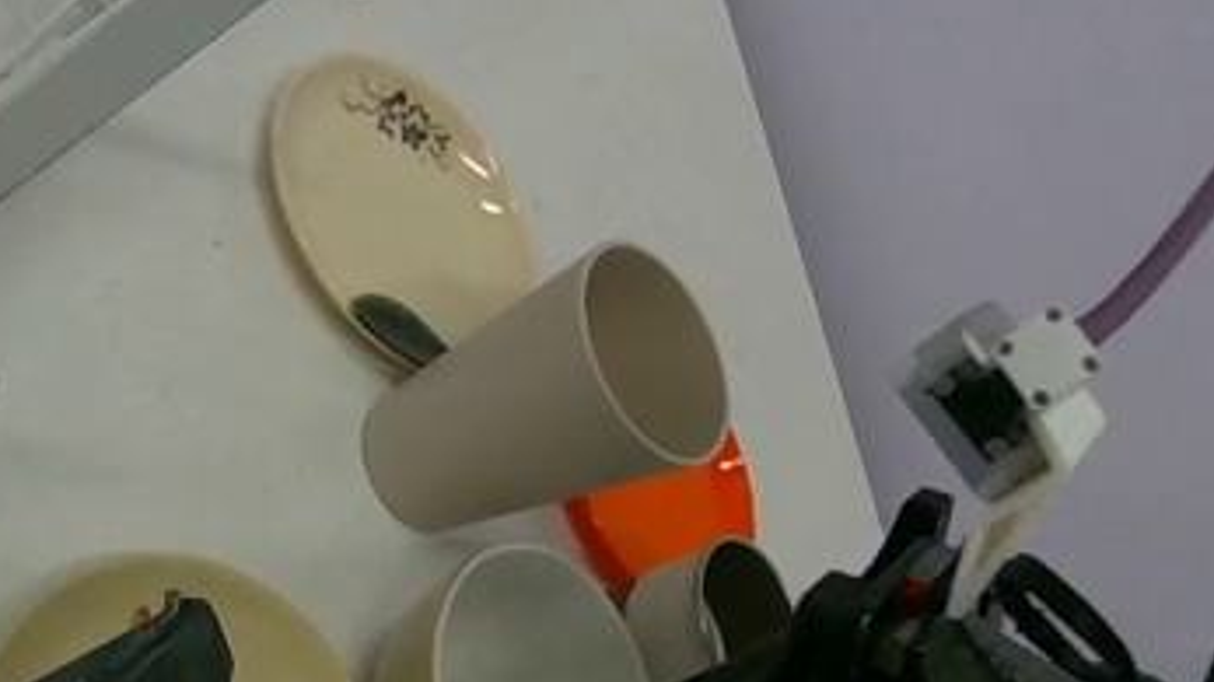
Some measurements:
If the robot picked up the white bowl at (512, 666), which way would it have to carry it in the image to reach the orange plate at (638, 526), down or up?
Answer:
Up.
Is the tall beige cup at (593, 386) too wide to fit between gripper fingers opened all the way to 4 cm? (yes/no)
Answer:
Yes.
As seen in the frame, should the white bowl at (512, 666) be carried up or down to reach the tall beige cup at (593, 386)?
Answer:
Up.
